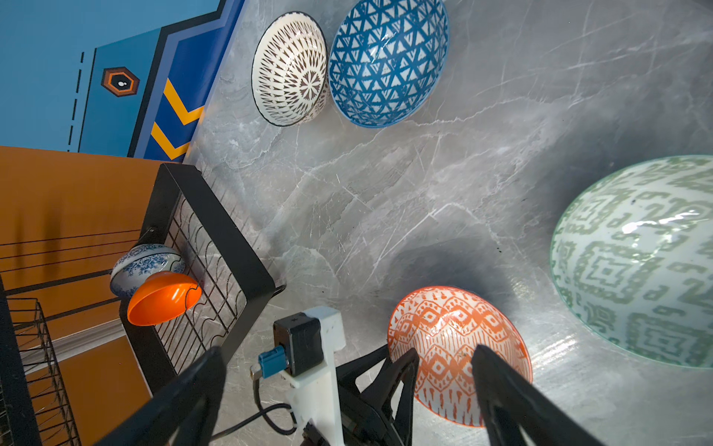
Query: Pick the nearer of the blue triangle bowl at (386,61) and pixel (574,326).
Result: Pixel (574,326).
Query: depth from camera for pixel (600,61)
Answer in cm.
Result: 19.7 centimeters.
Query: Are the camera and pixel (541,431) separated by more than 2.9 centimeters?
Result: Yes.
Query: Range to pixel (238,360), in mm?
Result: 471 millimeters.
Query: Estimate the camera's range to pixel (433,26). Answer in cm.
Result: 22.6 centimeters.
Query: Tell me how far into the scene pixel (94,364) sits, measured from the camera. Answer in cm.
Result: 72.0 centimeters.
